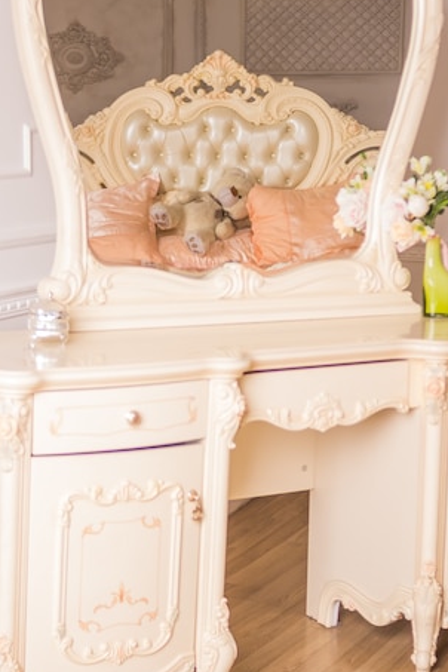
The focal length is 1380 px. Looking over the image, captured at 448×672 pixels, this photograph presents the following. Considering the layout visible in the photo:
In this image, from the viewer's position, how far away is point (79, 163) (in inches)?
119

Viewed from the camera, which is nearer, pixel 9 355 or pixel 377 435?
pixel 9 355

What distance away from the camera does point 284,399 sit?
2.94 m

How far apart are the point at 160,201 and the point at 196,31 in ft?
1.29

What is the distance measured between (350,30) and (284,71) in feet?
0.82

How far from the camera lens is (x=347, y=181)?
11.2 ft

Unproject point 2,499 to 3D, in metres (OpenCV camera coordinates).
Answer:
(-0.42, 0.31, 2.64)

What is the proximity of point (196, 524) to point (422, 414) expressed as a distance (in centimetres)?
64

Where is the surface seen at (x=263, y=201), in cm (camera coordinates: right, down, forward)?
(9, -32, 326)

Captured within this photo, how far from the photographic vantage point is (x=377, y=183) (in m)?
3.41

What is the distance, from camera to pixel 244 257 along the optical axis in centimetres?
325

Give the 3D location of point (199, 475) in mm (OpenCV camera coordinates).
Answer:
(-50, 286, 2850)

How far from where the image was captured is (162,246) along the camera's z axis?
3145mm

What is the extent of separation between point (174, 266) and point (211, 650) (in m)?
0.86

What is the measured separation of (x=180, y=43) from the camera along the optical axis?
10.2 ft

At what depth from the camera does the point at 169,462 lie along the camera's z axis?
279cm

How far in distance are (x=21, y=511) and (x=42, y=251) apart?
3.00 ft

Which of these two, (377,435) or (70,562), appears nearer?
(70,562)

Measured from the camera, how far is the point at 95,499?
272 centimetres

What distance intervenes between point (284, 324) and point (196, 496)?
1.91ft
